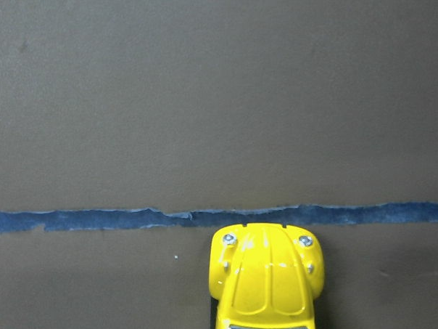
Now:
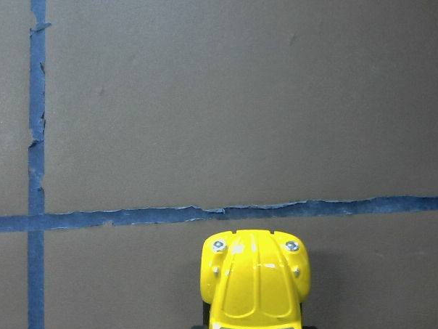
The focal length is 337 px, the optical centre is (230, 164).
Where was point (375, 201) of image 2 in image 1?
[387, 208]
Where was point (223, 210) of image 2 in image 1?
[190, 215]
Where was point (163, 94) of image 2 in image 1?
[110, 54]
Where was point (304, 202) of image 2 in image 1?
[296, 207]
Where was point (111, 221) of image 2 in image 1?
[42, 226]
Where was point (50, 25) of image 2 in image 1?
out of view
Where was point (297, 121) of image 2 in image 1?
[293, 99]
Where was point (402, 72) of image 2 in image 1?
out of view
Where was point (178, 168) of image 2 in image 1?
[131, 157]
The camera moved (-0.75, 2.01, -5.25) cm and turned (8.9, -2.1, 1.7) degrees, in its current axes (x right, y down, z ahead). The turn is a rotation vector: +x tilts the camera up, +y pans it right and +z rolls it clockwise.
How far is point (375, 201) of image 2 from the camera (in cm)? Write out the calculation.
Match in image 1: (387, 208)
Lens distortion: small
Without the rotation = (387, 208) rotated by (-8.9, 2.1, -1.7) degrees = (410, 259)
Disparity in y = 259 - 201 = 58 px
Pixels from centre = 259 - 164 = 95 px
Depth = (focal length * move down - pixels from centre * move ahead) / disparity = (337 * 2.01 - 95 * (-5.25)) / 58 = (677.37 - (-498.75)) / 58 = 1176.12 / 58 = 20.3 cm
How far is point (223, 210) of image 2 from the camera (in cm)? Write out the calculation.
Match in image 1: (190, 215)
Lens distortion: small
Without the rotation = (190, 215) rotated by (-8.9, 2.1, -1.7) degrees = (204, 271)
Disparity in y = 271 - 210 = 61 px
Pixels from centre = 271 - 164 = 107 px
Depth = (focal length * move down - pixels from centre * move ahead) / disparity = (337 * 2.01 - 107 * (-5.25)) / 61 = (677.37 - (-561.75)) / 61 = 1239.12 / 61 = 20.3 cm
